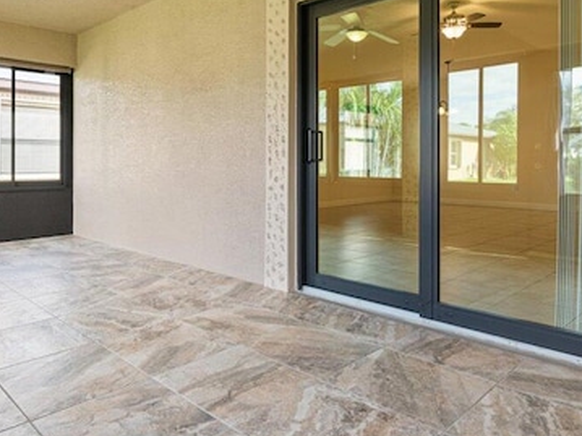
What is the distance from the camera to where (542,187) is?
3123 mm

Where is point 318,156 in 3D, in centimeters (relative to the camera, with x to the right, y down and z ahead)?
(20, -50, 379)

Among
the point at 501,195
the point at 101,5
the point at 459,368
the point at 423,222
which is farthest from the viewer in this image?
the point at 101,5

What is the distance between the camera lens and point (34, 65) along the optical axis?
5.80 m

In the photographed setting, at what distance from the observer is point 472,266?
14.2 feet

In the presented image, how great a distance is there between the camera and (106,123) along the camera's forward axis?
5.68 m

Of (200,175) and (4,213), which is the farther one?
(4,213)

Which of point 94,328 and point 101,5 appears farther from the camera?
point 101,5

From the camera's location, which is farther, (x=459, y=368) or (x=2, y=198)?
(x=2, y=198)

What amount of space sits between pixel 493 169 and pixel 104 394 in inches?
124

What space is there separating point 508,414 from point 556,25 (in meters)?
2.05

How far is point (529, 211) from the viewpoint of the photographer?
155 inches

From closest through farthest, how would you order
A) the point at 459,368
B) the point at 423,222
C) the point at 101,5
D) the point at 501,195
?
the point at 459,368
the point at 423,222
the point at 501,195
the point at 101,5

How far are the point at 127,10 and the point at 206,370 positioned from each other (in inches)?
175

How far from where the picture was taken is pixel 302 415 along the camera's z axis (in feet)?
6.82

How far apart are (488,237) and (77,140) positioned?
17.1 feet

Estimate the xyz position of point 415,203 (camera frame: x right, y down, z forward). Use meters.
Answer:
(0.83, -0.12, 3.41)

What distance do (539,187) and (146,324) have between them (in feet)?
8.65

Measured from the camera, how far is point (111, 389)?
217 cm

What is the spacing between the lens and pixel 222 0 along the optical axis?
4.11 m

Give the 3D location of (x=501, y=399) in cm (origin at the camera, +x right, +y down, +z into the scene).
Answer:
(90, 78, 232)

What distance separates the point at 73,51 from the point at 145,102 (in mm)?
2017

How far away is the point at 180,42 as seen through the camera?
4.55 metres
